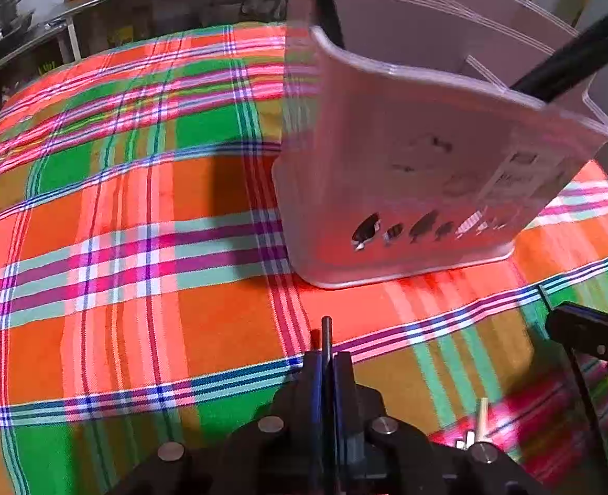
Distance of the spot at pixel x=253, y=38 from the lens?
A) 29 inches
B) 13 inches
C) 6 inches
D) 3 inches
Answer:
B
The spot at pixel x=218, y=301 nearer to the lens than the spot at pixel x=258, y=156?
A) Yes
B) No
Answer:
A
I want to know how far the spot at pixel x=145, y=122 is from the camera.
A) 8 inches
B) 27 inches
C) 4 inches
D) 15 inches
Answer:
A
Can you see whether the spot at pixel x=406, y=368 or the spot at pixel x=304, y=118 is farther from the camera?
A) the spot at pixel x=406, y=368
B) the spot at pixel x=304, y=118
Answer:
A
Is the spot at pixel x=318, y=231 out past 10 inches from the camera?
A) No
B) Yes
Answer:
A
